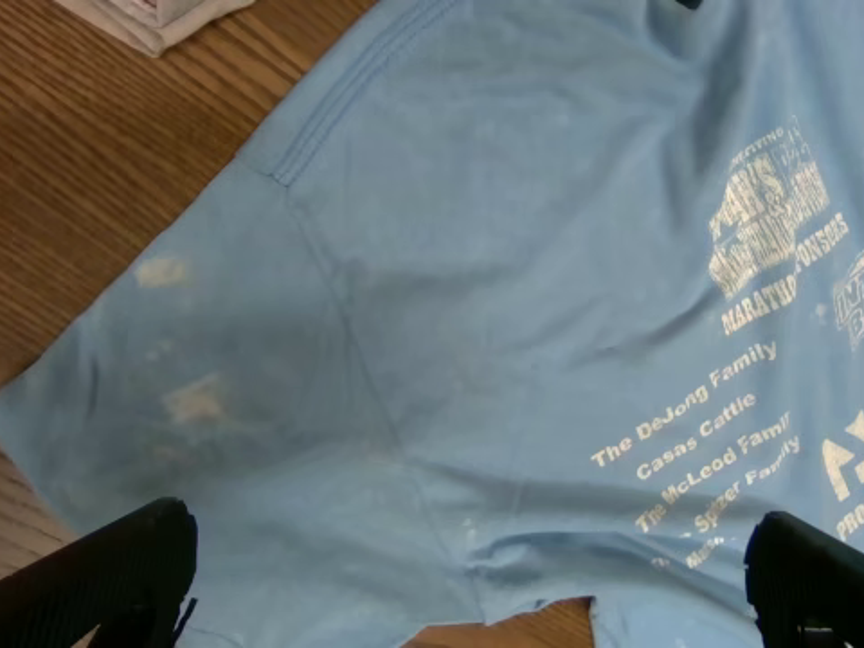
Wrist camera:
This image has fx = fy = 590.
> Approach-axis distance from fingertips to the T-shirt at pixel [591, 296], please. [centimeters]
18.2
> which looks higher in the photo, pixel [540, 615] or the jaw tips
the jaw tips
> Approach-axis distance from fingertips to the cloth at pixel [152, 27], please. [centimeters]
16.1
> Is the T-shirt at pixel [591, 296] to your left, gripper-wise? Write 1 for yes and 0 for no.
0
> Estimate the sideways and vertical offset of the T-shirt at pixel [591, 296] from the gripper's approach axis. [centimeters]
right: 5.5; down: 3.6
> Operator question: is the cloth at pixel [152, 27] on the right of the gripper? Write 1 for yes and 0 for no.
0
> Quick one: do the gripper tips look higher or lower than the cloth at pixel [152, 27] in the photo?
lower
